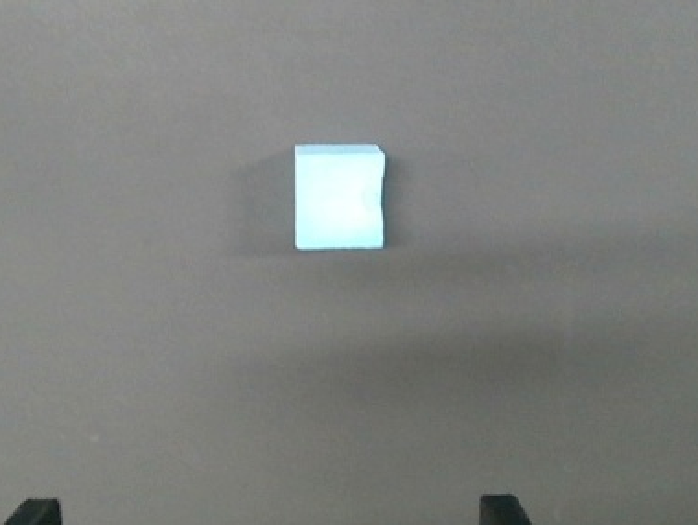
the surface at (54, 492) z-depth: 0.573 m
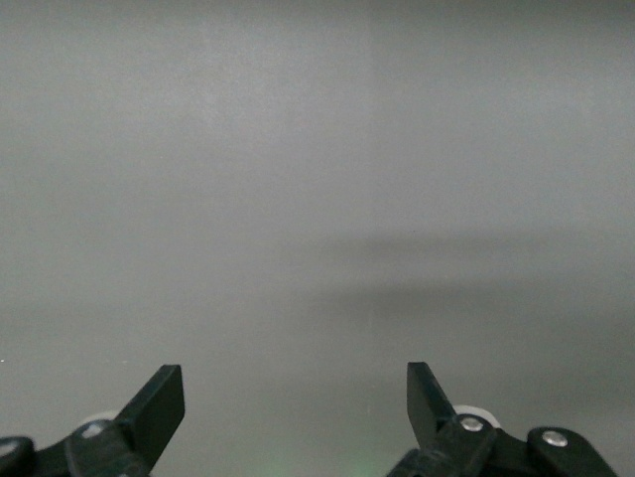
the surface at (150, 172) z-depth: 0.523 m
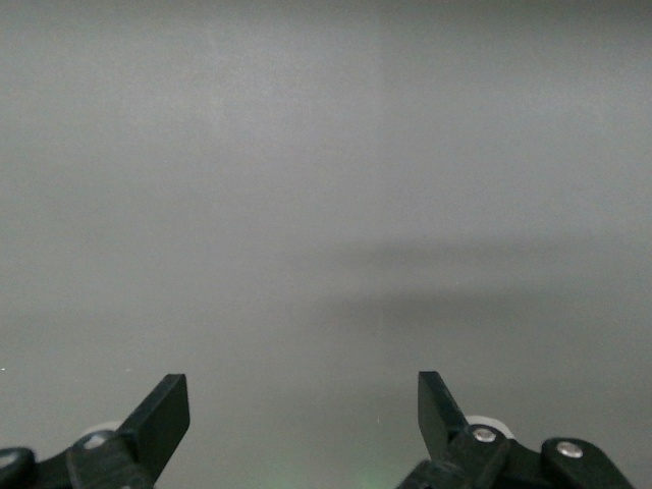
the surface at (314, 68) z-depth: 0.496 m
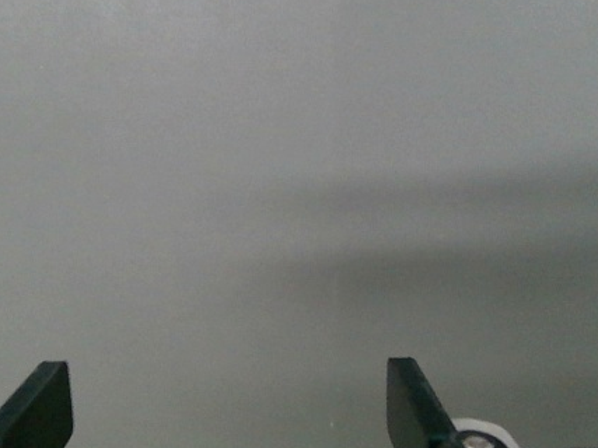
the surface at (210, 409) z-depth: 0.619 m
